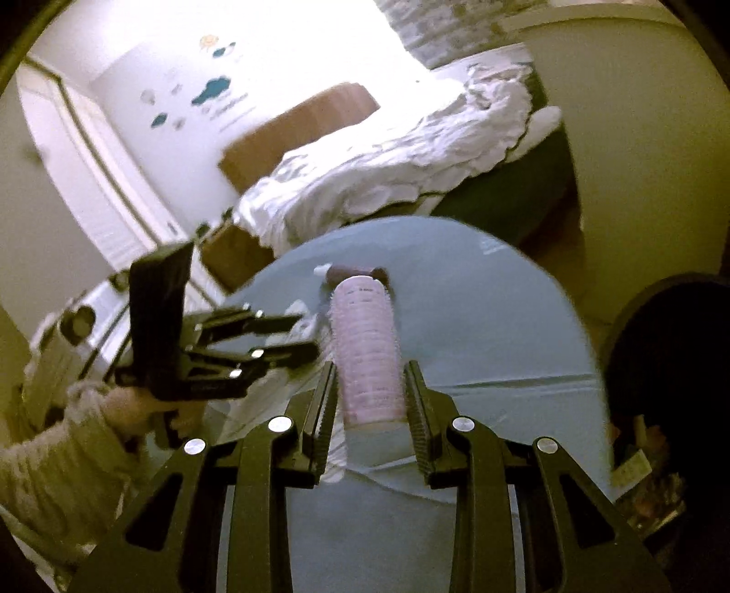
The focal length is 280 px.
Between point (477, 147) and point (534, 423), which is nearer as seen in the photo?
point (534, 423)

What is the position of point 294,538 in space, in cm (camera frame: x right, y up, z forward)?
(-4.5, -14.6, 12.7)

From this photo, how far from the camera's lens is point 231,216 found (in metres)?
2.018

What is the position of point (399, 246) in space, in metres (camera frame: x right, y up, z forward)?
(0.034, 0.060, 0.287)

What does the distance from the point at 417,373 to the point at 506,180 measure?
75.7 cm

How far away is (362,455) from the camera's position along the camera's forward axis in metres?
0.153

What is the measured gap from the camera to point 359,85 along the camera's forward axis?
2.163 meters

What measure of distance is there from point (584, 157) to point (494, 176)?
0.316 meters

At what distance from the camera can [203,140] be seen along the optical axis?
1.837m

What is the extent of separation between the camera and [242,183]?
2100 mm

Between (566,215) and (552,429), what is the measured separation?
3.632 ft

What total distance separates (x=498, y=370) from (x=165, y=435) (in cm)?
29.6

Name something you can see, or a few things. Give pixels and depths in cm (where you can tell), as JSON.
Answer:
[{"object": "dark bin", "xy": [662, 365]}, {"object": "pink tube", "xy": [370, 356], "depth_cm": 11.4}]

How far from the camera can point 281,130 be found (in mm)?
2065

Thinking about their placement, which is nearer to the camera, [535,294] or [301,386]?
[535,294]

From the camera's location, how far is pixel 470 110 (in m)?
1.111

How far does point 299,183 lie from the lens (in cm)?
161.3

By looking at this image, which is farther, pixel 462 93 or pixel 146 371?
pixel 462 93
